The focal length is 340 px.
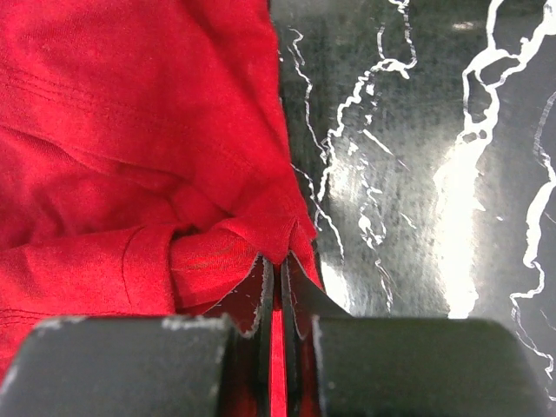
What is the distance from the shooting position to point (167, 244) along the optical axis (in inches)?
5.62

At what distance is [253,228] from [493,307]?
0.159 metres

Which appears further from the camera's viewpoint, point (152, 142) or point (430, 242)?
point (430, 242)

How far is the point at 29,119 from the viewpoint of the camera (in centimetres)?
15.6

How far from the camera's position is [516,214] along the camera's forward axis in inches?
7.18

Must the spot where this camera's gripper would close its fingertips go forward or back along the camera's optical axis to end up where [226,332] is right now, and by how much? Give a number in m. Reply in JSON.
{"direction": "back", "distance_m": 0.113}

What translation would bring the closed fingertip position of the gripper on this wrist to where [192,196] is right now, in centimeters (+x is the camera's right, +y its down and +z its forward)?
(-4.3, -2.7, 2.1)

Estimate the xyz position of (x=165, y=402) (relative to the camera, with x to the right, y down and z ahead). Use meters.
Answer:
(-0.010, 0.016, 0.029)

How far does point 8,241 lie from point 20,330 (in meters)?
0.052

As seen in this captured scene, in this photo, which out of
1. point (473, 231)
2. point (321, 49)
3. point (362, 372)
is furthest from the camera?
point (473, 231)

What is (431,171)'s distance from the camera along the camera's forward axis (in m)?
0.177

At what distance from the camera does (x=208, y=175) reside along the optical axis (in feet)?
0.543

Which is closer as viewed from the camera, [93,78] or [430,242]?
[93,78]

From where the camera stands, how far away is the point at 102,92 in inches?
5.95

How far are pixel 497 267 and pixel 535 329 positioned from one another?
5.2 centimetres

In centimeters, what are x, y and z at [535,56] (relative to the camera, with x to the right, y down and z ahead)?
(12.0, -7.3, 15.8)

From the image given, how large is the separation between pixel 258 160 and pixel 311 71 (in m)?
0.050

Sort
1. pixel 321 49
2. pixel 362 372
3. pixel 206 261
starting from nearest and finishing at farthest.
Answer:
pixel 362 372, pixel 206 261, pixel 321 49

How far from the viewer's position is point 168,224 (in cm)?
15.3

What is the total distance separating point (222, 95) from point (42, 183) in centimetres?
10.4

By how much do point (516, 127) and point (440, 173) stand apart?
0.042m

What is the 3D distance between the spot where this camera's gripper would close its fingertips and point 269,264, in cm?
2.8

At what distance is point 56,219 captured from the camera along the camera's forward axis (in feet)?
0.586

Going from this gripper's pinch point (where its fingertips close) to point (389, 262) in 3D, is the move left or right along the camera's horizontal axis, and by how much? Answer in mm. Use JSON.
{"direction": "right", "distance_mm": 64}

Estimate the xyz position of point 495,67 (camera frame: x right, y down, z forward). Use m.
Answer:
(0.102, -0.069, 0.160)

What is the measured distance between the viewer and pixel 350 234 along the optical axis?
0.622 ft
